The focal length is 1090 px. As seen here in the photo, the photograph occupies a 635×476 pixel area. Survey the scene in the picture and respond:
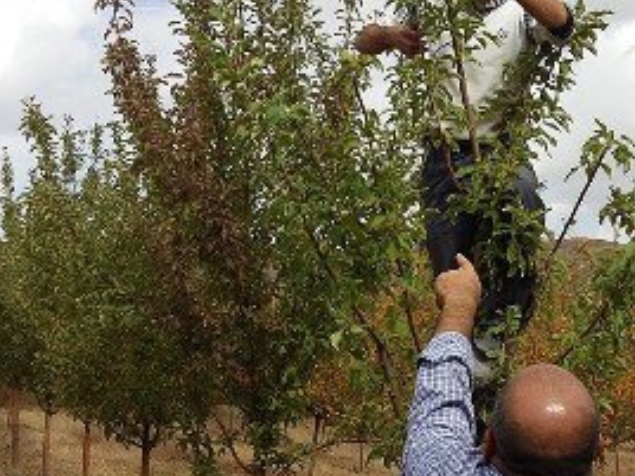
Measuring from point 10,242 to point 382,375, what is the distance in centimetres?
1970

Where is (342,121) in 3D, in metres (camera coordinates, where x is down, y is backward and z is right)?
(-0.54, -5.12, 0.12)

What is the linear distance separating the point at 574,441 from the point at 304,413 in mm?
7420

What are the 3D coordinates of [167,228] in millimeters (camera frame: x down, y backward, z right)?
(-75, -9703, -1290)

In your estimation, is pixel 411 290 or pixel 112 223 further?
pixel 112 223

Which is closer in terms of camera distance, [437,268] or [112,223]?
[437,268]

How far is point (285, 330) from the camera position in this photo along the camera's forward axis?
9301mm

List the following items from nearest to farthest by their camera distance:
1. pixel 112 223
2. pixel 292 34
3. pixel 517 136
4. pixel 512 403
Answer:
pixel 512 403, pixel 517 136, pixel 292 34, pixel 112 223

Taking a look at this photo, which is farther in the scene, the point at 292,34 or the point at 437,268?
the point at 292,34

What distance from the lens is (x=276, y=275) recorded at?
9379 mm

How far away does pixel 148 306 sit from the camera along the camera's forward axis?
34.2 feet

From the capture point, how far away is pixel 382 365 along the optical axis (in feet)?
14.6

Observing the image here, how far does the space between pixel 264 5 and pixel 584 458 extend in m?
7.11

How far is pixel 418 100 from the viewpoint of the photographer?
400 cm

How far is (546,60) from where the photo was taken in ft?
13.0

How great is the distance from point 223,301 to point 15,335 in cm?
1476

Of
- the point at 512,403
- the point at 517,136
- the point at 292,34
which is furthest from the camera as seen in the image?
the point at 292,34

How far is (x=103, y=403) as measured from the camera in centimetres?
1584

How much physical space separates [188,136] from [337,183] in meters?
4.80

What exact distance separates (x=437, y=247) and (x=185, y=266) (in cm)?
574

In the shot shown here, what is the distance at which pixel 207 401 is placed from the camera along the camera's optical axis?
475 inches

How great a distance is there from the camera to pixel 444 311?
3.12 metres

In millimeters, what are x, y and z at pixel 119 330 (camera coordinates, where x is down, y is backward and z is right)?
(1133, -13573, -2380)
